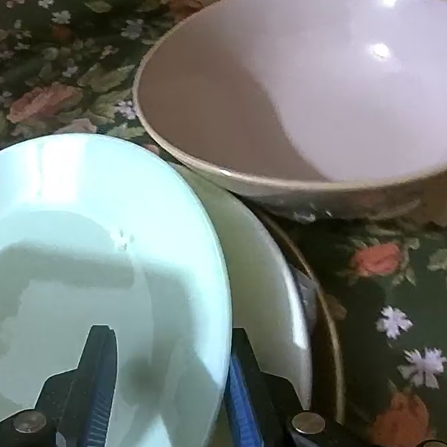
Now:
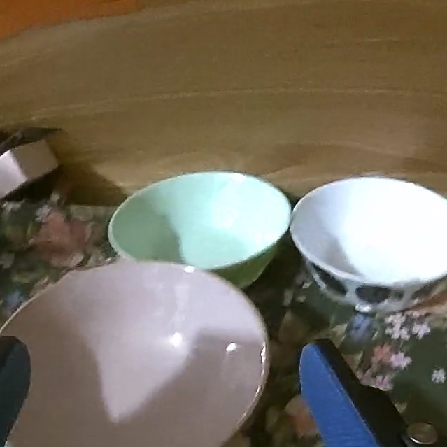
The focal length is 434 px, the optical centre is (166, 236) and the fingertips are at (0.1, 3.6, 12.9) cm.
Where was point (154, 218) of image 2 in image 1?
out of view
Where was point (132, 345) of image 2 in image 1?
[313, 74]
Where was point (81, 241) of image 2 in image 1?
out of view
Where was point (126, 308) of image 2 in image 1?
[300, 34]
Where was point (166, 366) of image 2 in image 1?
[362, 94]
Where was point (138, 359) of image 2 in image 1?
[323, 87]
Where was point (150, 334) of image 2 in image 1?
[336, 59]
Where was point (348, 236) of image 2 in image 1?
out of view
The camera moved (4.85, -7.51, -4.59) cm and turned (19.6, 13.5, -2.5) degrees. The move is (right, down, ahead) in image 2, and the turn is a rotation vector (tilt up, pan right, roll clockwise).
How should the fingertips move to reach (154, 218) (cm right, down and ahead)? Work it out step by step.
Same point in image 1: out of view, so can't triangulate
Estimated depth: about 37.9 cm
Right of the camera = (x - centre x) * depth / focal length = (154 - 166) * 37.9 / 434 = -1.0 cm
Down from the camera = (y - centre y) * depth / focal length = (218 - 236) * 37.9 / 434 = -1.6 cm
From the fingertips = (right, down, depth) - fingertips = (-1.0, -1.6, 37.9) - (0.1, 3.6, 12.9) = (-1.1, -5.2, 25.0) cm
Would the fingertips close on that exact spot? no
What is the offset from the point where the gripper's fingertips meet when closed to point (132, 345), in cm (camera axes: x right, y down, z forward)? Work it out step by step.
Same point in image 1: (313, 74)
Lens distortion: too large to triangulate
Estimated depth: about 27.0 cm
Right of the camera: about -2.2 cm
Down from the camera: about 7.0 cm
From the fingertips = (right, down, depth) - fingertips = (-2.2, 7.0, 27.0) - (0.1, 3.6, 12.9) = (-2.3, 3.4, 14.1) cm
Would the fingertips close on that exact spot? no
